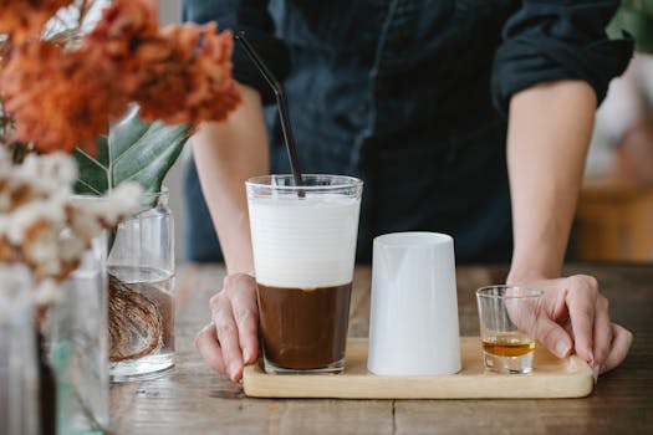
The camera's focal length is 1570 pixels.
> Range to the spot at <358, 302>?
a: 1447 mm
b: 676 mm
a
> How far off is the spot at <133, 87> from the shot glass at <508, 327>?
a: 408 mm
b: 240 mm
a
> Estimate depth: the tall drinking glass at <304, 267>.
a: 1964 mm
b: 1125 mm
b
> How far does the camera sit from the upturned white cup at <413, 306>?
a: 1146 mm
b: 537 mm
c: 252 mm
a
> Camera-to-shot glass at <508, 327> range?
a: 1187 mm
b: 402 mm
c: 827 mm
d: 577 mm
a
> What is the direct line distance between the tall drinking glass at <304, 267> and the black straw at <280, 106>?
a: 28 mm
b: 120 mm
c: 248 mm
d: 58 mm
b
